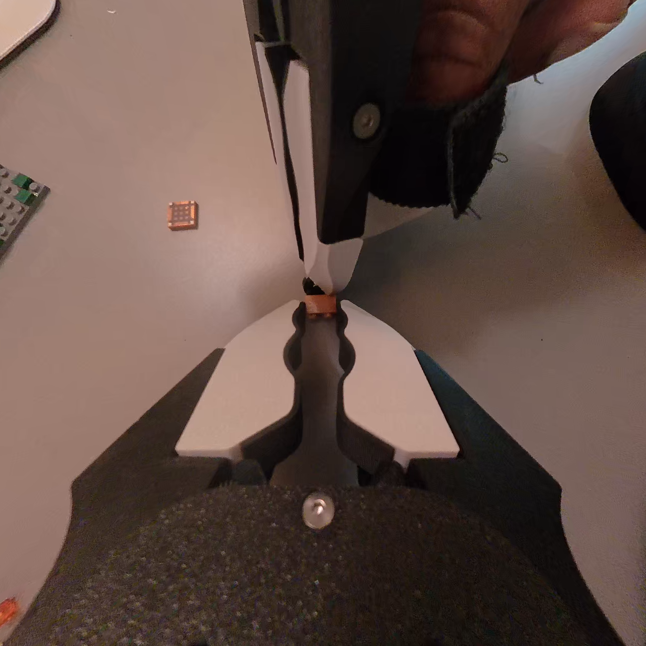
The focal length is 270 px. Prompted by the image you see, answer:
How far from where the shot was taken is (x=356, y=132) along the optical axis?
54mm

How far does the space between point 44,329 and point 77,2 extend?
0.24 metres

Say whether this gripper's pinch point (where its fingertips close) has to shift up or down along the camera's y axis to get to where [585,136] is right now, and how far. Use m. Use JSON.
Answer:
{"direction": "up", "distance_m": 0.101}

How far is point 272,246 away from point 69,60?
0.665 feet

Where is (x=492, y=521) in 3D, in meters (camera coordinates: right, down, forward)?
(0.032, 0.038, 0.052)

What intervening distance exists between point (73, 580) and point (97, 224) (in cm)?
18.4

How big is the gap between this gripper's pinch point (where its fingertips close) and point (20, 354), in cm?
16.9

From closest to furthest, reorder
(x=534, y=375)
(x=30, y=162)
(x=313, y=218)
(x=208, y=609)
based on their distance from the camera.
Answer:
1. (x=208, y=609)
2. (x=313, y=218)
3. (x=534, y=375)
4. (x=30, y=162)

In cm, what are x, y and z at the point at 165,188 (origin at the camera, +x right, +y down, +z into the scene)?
(-9.7, -8.3, 16.6)

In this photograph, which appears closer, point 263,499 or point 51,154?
point 263,499

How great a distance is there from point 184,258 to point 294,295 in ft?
0.23

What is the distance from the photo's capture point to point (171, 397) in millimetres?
75

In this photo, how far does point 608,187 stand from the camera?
15.3 cm

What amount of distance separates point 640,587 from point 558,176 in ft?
0.67

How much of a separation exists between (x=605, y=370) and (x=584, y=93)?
0.544 ft

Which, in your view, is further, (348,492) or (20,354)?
(20,354)

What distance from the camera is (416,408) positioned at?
0.07 m

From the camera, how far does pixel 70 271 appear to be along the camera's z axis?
0.521 feet

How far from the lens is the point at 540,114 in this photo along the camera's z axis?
16.3 cm

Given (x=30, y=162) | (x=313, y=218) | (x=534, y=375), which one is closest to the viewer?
(x=313, y=218)

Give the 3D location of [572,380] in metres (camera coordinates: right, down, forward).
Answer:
(0.124, 0.029, 0.135)

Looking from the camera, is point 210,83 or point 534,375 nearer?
point 534,375

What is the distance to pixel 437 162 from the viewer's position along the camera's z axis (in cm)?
6.9

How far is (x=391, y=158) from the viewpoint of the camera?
7.1cm

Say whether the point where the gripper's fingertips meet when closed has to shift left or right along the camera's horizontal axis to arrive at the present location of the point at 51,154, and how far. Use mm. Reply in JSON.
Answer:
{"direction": "left", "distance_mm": 173}

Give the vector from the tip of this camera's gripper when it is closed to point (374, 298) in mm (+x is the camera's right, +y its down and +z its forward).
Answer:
(29, -4, 5)

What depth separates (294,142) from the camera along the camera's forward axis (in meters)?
0.08
